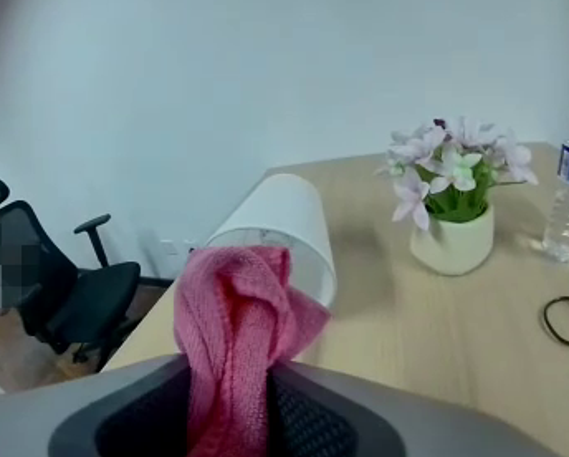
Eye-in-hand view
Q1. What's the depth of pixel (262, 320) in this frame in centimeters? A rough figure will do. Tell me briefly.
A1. Close to 10 cm.

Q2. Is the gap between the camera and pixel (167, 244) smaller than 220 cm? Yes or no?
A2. Yes

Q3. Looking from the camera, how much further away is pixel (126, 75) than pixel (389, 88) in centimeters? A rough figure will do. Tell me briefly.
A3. It's 14 cm deeper.

